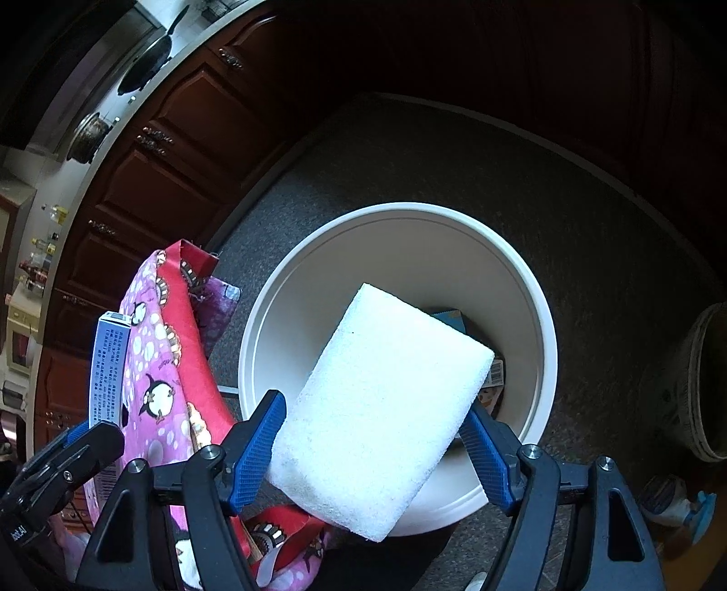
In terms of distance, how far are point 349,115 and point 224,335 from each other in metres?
1.160

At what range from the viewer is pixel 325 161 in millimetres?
1054

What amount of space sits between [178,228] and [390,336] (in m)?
1.313

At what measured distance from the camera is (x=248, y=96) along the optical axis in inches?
31.03

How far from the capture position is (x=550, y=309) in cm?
53.5

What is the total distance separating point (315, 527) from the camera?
0.161 metres

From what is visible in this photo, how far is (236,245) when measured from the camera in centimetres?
116.1

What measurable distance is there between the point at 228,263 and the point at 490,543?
1.380 meters

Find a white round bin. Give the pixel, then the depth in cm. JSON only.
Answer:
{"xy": [540, 328], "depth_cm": 16.6}

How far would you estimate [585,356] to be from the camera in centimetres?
47.0

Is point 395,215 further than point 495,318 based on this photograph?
No

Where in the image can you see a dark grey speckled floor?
(613, 237)

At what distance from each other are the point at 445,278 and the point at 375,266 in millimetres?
83

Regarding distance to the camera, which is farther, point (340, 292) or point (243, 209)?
point (243, 209)

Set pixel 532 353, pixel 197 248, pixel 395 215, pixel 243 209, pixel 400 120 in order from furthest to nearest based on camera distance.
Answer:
pixel 243 209 > pixel 400 120 > pixel 197 248 > pixel 395 215 > pixel 532 353

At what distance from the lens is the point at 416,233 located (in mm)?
249

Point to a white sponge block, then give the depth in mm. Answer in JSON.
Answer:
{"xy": [386, 409], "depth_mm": 98}

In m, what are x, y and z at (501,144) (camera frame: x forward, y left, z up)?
(0.687, -0.432, 0.573)

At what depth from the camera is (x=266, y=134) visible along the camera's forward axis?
0.970m

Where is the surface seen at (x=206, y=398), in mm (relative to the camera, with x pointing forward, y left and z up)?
(196, 130, -61)
